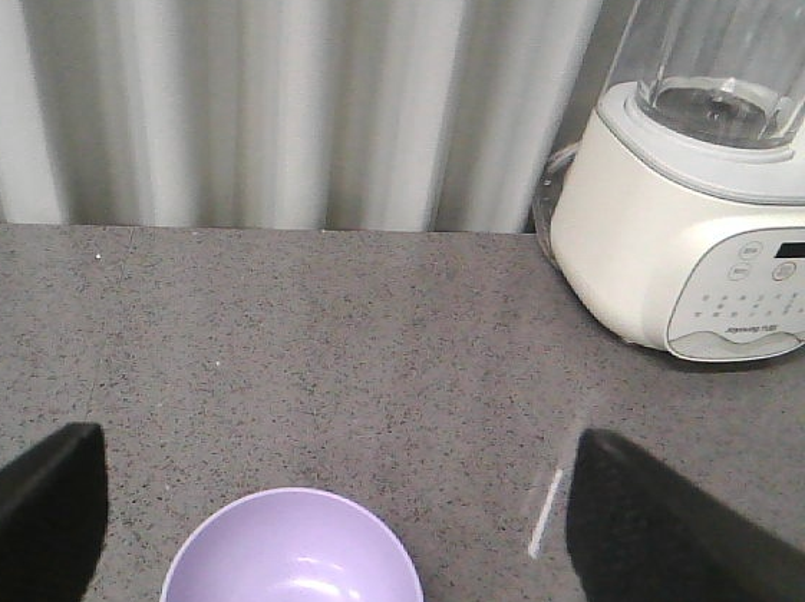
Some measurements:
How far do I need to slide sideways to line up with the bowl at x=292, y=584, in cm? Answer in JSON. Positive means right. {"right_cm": -2.8}
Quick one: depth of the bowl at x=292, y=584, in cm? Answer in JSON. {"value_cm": 41.4}
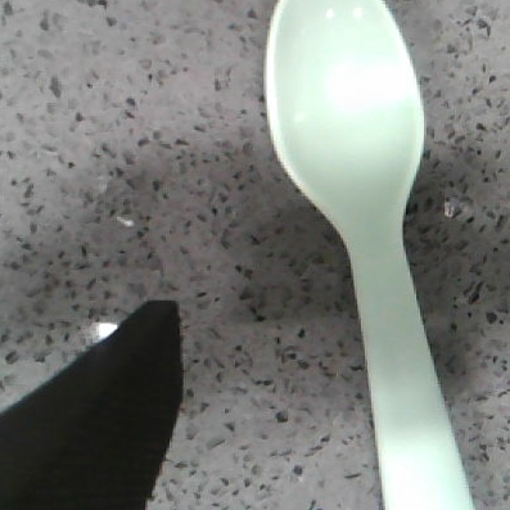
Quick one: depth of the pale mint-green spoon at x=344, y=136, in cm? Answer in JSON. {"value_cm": 13.5}
